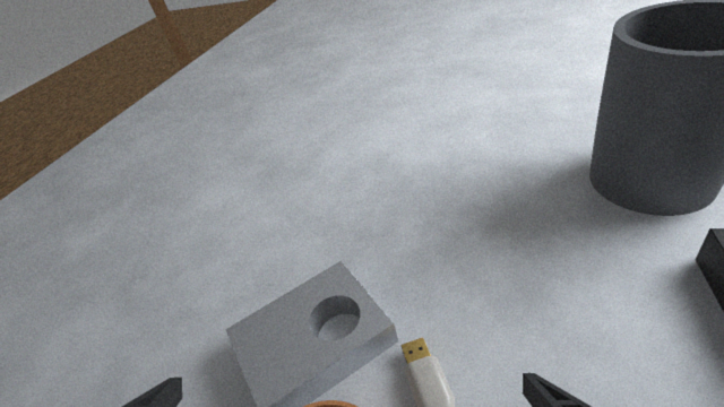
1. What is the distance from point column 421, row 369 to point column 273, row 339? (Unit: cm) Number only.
7.7
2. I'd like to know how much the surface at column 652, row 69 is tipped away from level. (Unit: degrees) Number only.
90
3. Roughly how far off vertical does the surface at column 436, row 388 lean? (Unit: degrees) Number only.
88
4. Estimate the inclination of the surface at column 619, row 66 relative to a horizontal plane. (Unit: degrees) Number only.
90
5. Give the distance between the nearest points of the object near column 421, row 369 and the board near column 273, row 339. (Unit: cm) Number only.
0.6
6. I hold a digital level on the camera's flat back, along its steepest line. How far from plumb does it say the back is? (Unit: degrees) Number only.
39
